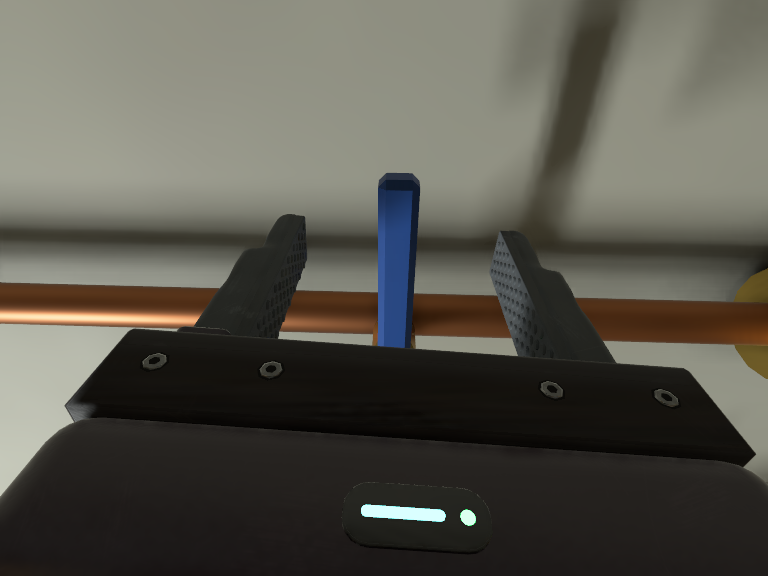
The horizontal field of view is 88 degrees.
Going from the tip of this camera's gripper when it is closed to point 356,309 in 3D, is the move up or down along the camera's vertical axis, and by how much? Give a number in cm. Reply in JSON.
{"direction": "down", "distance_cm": 3.0}

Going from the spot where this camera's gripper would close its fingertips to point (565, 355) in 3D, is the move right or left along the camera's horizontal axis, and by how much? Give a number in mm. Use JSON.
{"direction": "right", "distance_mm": 38}

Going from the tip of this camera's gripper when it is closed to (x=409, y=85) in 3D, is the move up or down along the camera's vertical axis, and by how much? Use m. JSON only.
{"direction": "up", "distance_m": 0.089}

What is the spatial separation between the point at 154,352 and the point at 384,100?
185 mm

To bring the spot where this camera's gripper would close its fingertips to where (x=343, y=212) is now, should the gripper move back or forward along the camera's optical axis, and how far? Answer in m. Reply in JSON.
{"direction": "forward", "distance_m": 0.089}

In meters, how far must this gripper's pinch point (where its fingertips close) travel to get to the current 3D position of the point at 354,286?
0.12

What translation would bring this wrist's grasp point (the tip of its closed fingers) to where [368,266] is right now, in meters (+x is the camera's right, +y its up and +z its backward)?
(-0.017, -0.003, -0.111)

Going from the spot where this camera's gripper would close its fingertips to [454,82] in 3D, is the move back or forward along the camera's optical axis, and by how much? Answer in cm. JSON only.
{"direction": "forward", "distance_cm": 4.6}

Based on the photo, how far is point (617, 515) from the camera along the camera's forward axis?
2.10 inches

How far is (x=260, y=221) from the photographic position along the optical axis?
257 millimetres

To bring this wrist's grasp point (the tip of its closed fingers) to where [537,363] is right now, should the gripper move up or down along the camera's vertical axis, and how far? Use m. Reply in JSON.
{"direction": "down", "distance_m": 0.032}

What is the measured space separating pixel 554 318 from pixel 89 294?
0.841ft

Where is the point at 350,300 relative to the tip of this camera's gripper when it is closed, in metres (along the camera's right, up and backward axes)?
(-0.026, -0.025, -0.072)

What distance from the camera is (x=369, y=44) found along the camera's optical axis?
20.0 centimetres

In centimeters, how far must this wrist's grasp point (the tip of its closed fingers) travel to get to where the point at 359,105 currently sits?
9.9

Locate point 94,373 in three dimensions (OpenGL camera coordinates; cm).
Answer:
(-4.9, -1.5, -6.8)

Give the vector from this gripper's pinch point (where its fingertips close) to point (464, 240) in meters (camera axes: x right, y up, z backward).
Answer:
(0.046, 0.013, -0.097)

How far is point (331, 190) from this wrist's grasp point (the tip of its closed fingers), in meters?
0.10

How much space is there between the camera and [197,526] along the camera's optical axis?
4.9 cm
